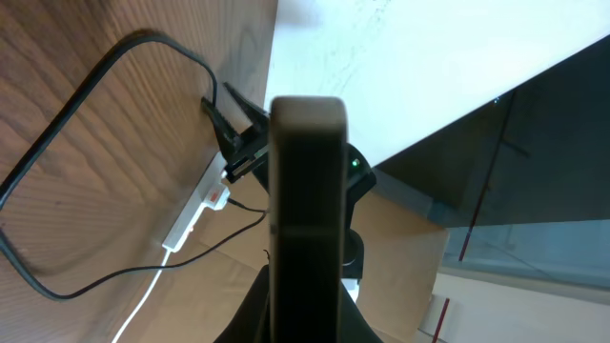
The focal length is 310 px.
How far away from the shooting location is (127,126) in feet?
0.818

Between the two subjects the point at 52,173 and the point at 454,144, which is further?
the point at 454,144

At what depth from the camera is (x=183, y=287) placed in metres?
0.949

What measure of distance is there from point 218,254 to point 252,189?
0.771 feet

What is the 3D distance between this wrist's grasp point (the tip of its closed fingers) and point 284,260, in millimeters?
40

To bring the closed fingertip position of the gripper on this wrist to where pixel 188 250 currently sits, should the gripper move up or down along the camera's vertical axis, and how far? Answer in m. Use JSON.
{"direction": "down", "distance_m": 0.193}

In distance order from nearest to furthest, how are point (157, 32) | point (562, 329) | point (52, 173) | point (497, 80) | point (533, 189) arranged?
point (52, 173)
point (157, 32)
point (497, 80)
point (533, 189)
point (562, 329)

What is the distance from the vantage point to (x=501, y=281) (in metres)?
1.521

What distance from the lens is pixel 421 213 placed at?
1144 millimetres

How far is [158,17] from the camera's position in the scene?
0.215m

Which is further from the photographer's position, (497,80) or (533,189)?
(533,189)

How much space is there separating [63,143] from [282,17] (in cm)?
40.9

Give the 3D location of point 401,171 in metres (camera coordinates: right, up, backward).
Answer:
(0.329, 0.004, -1.086)

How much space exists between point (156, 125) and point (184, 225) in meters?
0.311

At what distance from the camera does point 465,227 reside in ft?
3.905

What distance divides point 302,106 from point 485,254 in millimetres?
2017

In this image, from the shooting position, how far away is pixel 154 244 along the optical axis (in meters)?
0.510

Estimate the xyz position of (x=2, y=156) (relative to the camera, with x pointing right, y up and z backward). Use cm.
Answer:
(-15.3, 0.8, -15.4)

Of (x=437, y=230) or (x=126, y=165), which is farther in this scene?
(x=437, y=230)

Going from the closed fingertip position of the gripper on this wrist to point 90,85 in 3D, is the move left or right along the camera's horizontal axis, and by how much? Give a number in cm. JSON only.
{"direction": "left", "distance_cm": 13.0}

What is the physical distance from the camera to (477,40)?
1.260 ft

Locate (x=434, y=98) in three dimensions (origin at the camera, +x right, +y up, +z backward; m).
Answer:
(0.213, 0.124, -0.519)

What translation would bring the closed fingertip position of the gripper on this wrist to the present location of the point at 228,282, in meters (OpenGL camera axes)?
(-0.251, -0.315, -0.881)

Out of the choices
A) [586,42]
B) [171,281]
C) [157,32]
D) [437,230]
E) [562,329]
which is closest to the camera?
[157,32]

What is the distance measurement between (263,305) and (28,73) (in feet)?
0.534

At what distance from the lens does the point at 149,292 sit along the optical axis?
687 millimetres

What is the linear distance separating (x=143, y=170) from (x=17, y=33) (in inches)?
8.07
